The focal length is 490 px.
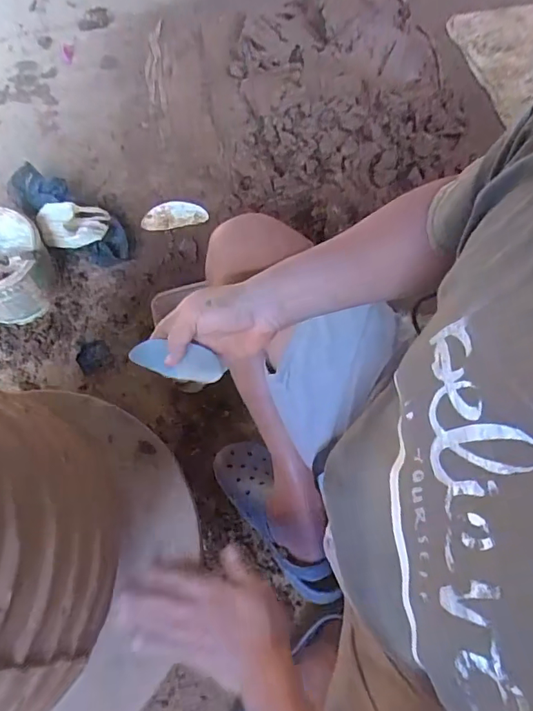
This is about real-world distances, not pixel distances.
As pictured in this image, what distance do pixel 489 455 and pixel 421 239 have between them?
28.7 centimetres

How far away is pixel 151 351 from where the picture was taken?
0.534 meters

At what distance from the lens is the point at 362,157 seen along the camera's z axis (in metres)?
0.919

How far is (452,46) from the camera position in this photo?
114.3 centimetres

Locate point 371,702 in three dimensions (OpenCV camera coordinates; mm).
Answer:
(99, 328, 452)

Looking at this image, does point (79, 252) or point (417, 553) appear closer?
point (417, 553)

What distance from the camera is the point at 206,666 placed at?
0.481 meters

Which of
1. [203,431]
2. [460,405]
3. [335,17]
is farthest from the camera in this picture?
[335,17]

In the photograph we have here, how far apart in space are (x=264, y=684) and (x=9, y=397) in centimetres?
34.2

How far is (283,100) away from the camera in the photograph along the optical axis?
3.283 ft

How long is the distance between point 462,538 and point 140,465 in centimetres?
41.7

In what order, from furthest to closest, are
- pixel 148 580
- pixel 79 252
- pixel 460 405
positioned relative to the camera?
pixel 79 252 → pixel 148 580 → pixel 460 405

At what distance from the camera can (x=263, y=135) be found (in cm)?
102.7

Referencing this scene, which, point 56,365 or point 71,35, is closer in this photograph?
point 56,365

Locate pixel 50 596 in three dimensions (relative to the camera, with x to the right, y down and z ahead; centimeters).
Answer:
(-14.1, 15.7, 30.6)

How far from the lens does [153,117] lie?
1.119m

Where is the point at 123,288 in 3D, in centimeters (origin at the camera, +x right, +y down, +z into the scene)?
(-29.3, -13.7, 98.6)

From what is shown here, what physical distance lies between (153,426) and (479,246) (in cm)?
68.1

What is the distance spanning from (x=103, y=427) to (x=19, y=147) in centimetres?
82.8

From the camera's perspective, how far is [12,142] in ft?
3.583

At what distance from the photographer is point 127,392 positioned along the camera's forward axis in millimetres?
880

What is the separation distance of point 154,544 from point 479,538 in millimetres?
397
